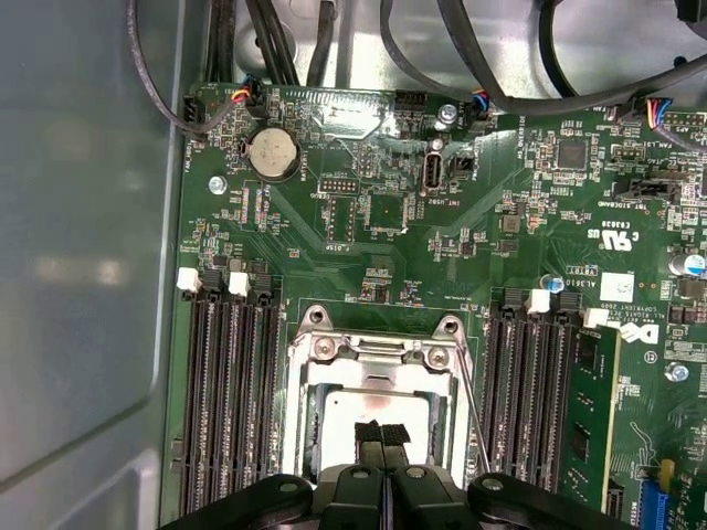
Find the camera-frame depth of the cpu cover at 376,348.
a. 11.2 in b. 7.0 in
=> b. 7.0 in
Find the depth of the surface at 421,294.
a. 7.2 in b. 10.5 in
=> a. 7.2 in
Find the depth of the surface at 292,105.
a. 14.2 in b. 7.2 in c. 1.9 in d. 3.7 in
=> b. 7.2 in
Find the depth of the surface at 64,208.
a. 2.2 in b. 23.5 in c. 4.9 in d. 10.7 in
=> c. 4.9 in
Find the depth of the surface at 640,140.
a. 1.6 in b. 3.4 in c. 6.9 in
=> c. 6.9 in
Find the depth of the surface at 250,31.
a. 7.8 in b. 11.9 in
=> a. 7.8 in
